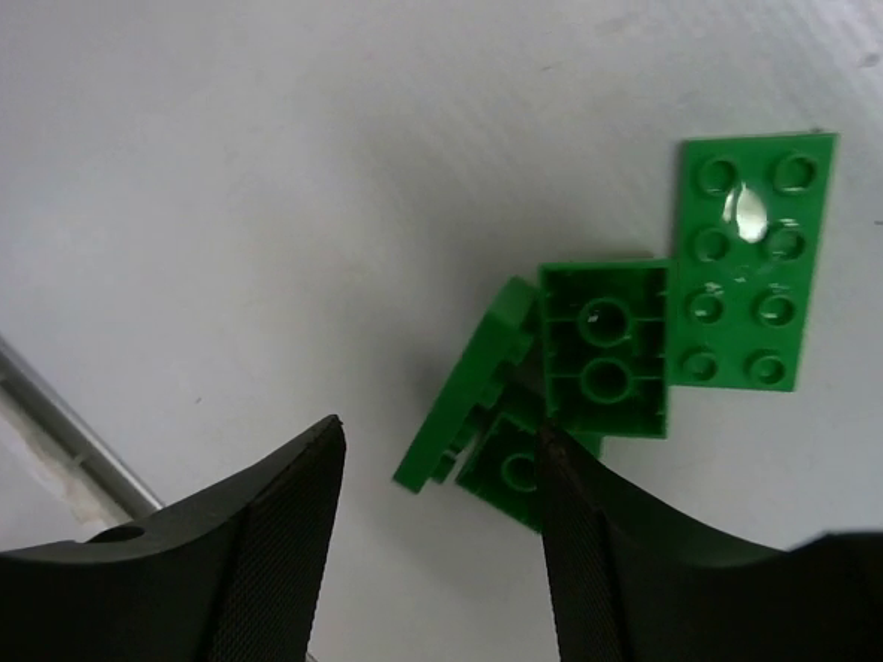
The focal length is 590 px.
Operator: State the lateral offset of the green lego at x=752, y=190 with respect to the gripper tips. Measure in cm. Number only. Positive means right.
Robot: +7.3
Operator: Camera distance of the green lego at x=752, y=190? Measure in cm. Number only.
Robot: 13.5
